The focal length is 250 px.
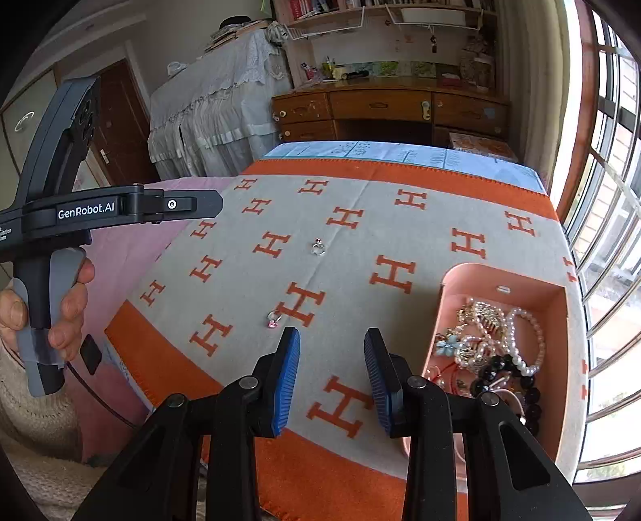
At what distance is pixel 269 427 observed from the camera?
0.208 feet

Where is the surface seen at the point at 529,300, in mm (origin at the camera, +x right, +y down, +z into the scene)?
(208, 36, 180)

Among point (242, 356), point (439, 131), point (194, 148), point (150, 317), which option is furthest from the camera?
point (194, 148)

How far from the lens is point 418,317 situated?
225 millimetres

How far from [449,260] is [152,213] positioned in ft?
0.939

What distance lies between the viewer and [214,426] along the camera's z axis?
0.054 metres

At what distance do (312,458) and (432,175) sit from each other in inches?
17.48

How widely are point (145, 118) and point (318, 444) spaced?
368.1 centimetres

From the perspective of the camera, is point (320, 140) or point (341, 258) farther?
point (320, 140)

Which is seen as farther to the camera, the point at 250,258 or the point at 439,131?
the point at 439,131

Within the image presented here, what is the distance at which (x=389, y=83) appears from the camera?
937 mm

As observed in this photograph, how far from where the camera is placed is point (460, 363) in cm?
16.9

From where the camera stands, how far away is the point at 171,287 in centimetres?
33.2

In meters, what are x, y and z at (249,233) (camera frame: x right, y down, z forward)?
(-0.110, -0.043, 0.375)

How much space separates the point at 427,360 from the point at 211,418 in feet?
0.467

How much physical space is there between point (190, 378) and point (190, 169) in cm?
186.0

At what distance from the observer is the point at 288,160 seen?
1.778ft

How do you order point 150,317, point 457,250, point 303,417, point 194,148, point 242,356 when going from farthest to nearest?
1. point 194,148
2. point 150,317
3. point 457,250
4. point 242,356
5. point 303,417

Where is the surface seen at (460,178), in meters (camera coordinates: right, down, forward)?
(0.245, -0.150, 0.373)

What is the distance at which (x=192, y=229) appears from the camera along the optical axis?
1.410ft

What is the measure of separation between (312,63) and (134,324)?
169.1 centimetres

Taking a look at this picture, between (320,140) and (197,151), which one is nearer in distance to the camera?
(320,140)

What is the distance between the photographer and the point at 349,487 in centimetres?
13.1
